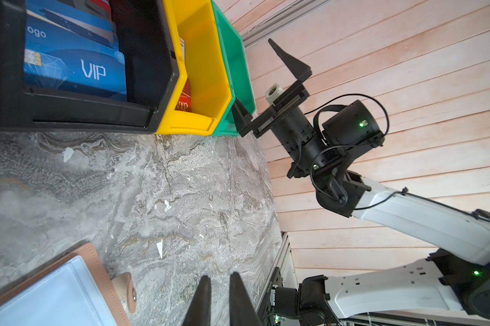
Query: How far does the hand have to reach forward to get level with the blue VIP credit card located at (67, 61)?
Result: 4.7 in
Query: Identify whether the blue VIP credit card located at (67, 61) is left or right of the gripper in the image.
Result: Left
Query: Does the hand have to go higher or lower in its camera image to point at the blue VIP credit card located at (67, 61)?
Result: Up
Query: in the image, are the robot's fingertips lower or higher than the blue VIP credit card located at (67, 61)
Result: Lower
